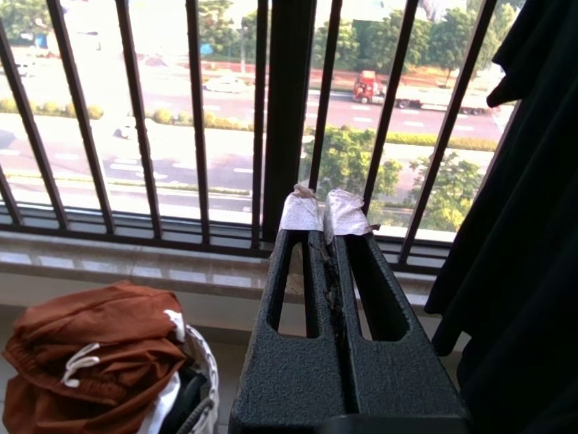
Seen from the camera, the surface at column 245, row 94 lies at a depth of 90 centimeters.
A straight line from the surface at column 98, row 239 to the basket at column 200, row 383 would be 59 centimeters long.
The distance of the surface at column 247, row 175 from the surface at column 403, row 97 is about 40 centimeters.
